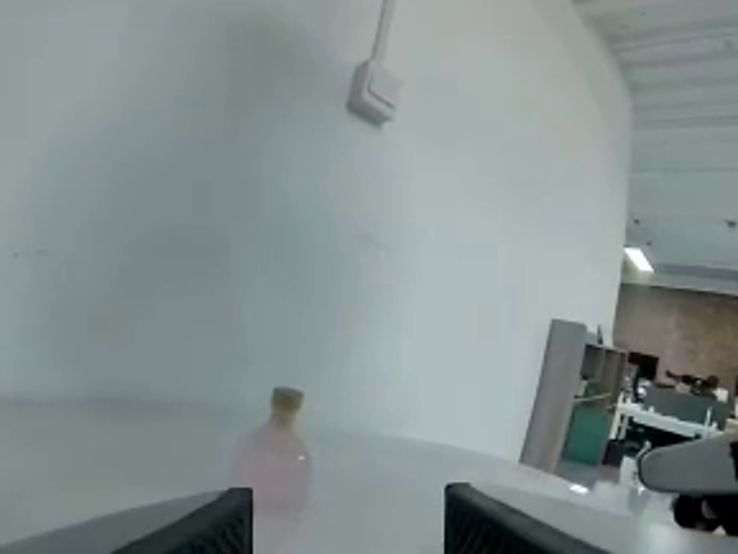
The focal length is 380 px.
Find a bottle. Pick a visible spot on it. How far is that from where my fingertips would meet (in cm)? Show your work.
Where the fingertips would meet: pixel (368, 480), depth ≈ 11.0 cm
Bottle: pixel (277, 453), depth ≈ 34.1 cm
Ahead = object depth - fingertip depth = 34.1 - 11.0 = 23.1 cm
Right of the fingertips ≈ -6.8 cm
Down from the fingertips ≈ 8.5 cm
Distance = sqrt(ahead^2 + right^2 + down^2) = sqrt(23.1^2 + (-6.8)^2 + 8.5^2) = 25.5 cm
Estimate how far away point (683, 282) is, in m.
3.940
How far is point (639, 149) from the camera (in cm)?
235.8
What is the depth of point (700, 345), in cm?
383.0
